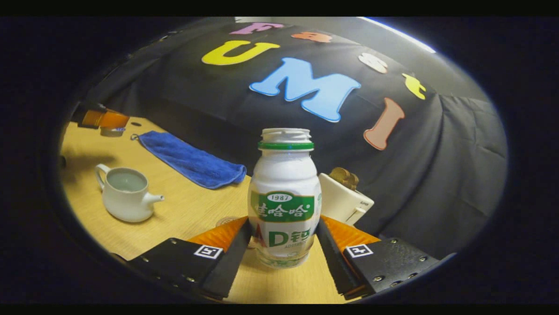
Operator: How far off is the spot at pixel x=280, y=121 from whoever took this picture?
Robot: 49.1 centimeters.
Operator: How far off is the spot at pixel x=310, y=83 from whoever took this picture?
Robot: 46.7 centimeters.
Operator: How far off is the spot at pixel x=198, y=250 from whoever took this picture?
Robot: 5.6 centimeters.
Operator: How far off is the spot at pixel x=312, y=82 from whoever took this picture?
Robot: 46.5 centimeters.
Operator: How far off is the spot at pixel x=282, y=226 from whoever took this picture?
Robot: 9.8 centimeters.
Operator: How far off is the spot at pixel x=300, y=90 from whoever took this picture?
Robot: 47.4 centimeters.
